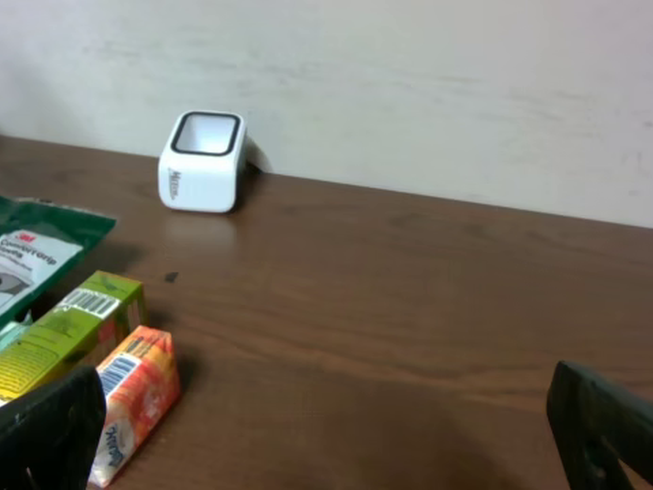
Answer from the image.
For the longest reach from an image edge to the white scanner, should the arm enter from the right or left edge? -> right
Seen through the back of a slide of this image, which side holds the white scanner, right or left? -> right
